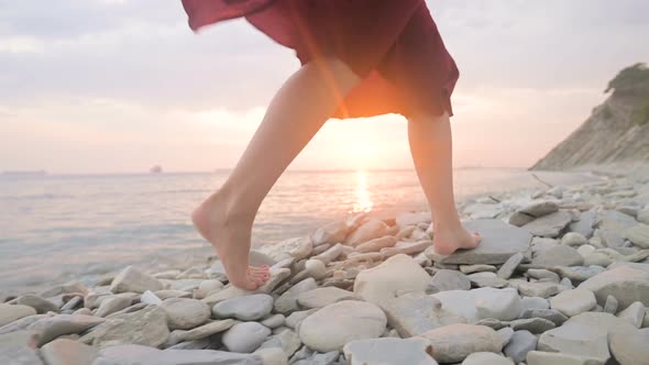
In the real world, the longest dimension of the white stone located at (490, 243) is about 0.2 meters.
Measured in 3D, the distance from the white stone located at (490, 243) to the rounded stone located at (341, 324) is 0.6 meters.
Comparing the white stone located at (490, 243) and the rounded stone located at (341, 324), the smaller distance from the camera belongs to the rounded stone.
